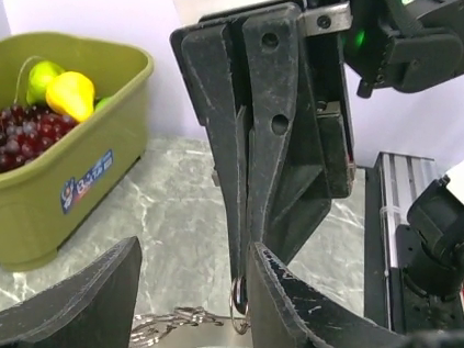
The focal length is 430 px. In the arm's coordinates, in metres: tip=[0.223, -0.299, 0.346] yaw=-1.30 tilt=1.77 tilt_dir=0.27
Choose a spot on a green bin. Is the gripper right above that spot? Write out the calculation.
Green bin: at (11, 219)
Spot straight below the gripper: (195, 343)
Offset right in the picture: about -0.218 m
Offset up in the picture: about 0.249 m
Picture right, in the arm's axes = (cos(yaw), sin(yaw)) = (cos(-1.30), sin(-1.30)) = (0.267, -0.964)
Picture up, in the arm's axes = (-sin(yaw), cos(yaw)) = (0.964, 0.267)
Move = offset right * picture right + offset up * picture up = -0.218 * (0.267, -0.964) + 0.249 * (0.964, 0.267) = (0.182, 0.277) m
Goal = tip + move = (0.223, -0.299) + (0.182, 0.277) = (0.405, -0.022) m
Length of the move = sqrt(0.182^2 + 0.277^2) = 0.331 m
Lined up (within 0.02 m)? 0.331 >= 0.02, so no
